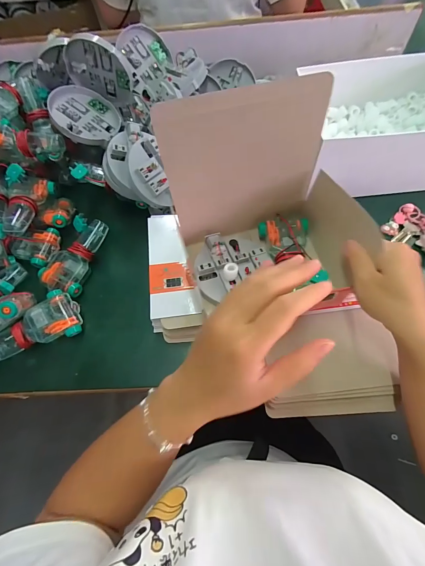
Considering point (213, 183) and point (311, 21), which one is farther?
point (311, 21)

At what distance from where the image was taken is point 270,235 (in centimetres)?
38.0

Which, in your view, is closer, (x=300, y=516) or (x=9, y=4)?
(x=300, y=516)

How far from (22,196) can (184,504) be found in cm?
44.9

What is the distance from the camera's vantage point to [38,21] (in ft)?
3.951

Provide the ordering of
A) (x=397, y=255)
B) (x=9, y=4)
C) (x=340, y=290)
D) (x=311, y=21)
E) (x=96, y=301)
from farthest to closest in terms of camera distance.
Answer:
(x=9, y=4) → (x=311, y=21) → (x=96, y=301) → (x=340, y=290) → (x=397, y=255)

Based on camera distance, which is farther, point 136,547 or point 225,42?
point 225,42

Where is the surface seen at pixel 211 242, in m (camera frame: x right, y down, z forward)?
(-0.001, -0.053, 0.373)

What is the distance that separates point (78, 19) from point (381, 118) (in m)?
1.416

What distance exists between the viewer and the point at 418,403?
11.21 inches

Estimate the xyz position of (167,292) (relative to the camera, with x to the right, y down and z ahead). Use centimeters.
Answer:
(-6.2, 1.3, 38.6)

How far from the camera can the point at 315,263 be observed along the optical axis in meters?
0.225

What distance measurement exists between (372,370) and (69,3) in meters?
1.722

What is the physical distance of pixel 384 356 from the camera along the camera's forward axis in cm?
34.5

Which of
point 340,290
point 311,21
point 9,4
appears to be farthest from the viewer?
point 9,4

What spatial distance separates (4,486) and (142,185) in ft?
4.145

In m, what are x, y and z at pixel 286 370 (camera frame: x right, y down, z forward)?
(0.055, 0.065, 0.212)

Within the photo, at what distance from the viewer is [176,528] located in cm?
19.2

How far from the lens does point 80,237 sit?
0.436 metres

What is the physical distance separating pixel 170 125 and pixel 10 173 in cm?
27.4

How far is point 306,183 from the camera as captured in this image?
0.347m

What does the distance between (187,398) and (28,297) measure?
288mm

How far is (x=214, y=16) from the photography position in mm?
694
